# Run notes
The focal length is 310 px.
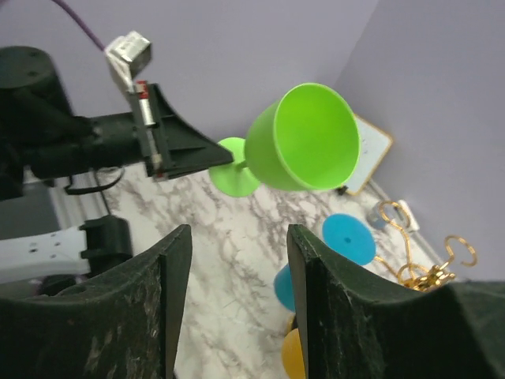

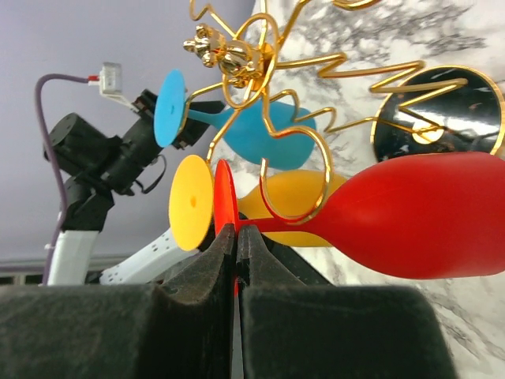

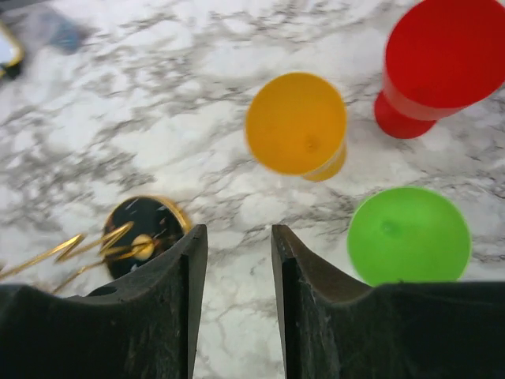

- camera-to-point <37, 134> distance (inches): 21.6
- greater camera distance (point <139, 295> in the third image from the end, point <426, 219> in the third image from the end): point <426, 219> in the third image from the end
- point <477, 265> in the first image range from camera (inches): 30.9
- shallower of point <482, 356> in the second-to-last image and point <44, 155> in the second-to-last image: point <482, 356> in the second-to-last image
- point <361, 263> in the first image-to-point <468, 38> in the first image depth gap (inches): 11.9
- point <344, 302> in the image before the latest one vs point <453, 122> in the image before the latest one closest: point <344, 302> in the image before the latest one
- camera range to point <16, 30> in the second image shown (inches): 22.5
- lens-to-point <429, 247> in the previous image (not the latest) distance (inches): 6.1
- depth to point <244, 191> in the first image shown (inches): 14.9
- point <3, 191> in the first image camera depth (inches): 11.4
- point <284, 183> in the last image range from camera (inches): 16.4
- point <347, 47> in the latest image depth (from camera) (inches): 15.6
